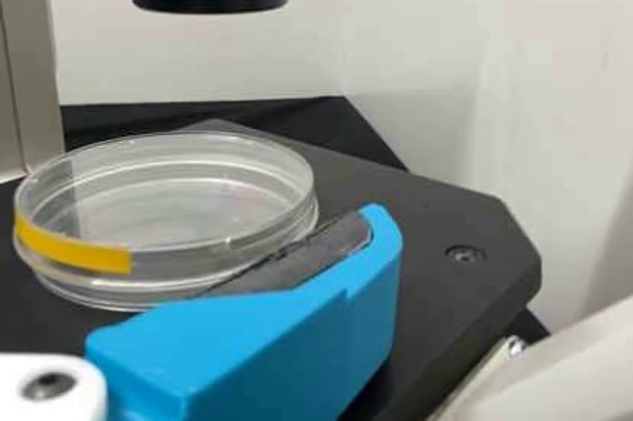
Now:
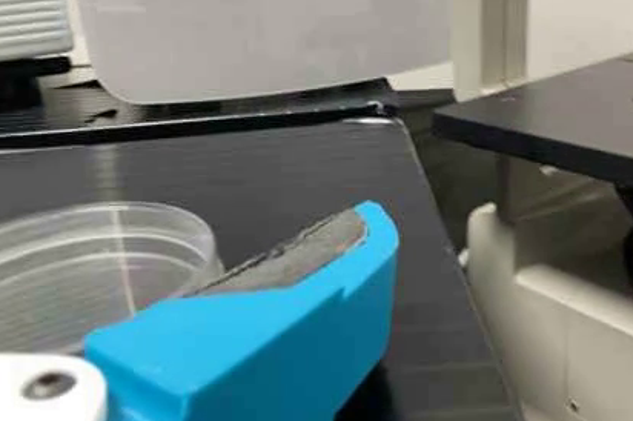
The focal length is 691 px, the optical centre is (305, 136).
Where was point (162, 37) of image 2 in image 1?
out of view
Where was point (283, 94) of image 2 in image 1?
out of view
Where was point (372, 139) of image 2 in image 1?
out of view
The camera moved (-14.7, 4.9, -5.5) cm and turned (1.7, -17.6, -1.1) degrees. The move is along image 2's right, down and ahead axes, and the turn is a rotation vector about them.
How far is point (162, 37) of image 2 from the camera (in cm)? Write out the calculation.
Same point in image 1: out of view, so can't triangulate
Depth by eye: about 45.0 cm
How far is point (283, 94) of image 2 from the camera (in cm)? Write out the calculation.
Same point in image 1: out of view, so can't triangulate
Depth by eye: about 46.3 cm
